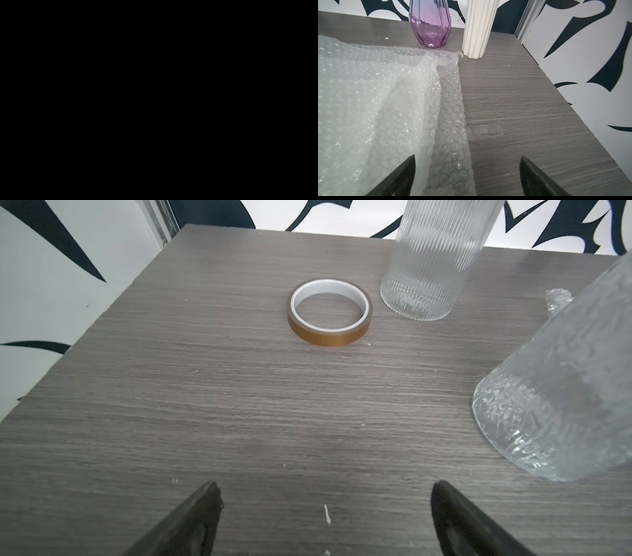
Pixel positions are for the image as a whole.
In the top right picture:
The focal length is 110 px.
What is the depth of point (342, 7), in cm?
32.5
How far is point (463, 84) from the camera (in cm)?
21.4
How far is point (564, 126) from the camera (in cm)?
19.4
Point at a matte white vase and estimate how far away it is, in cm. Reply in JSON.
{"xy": [477, 28], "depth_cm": 22.3}
